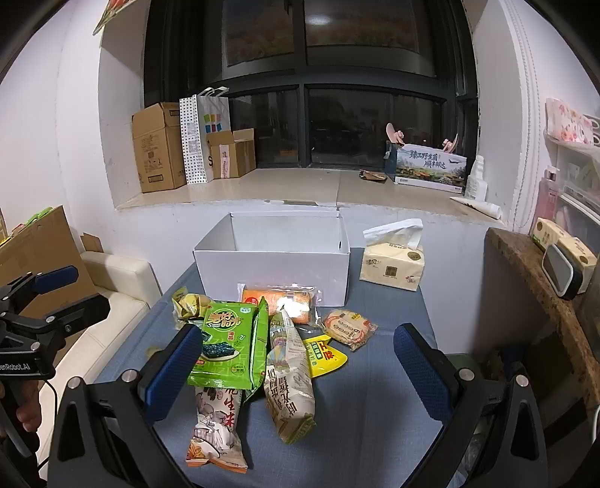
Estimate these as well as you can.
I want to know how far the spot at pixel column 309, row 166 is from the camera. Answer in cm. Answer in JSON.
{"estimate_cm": 106.2}
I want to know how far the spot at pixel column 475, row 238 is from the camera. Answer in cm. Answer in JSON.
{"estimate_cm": 52.5}
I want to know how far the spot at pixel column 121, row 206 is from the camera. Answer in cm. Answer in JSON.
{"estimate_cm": 76.6}
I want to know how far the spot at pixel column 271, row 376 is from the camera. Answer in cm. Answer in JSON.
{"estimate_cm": 25.0}
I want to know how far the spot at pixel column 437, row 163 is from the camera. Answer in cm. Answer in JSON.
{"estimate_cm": 70.1}
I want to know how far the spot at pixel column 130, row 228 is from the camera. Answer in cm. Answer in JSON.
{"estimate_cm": 78.4}
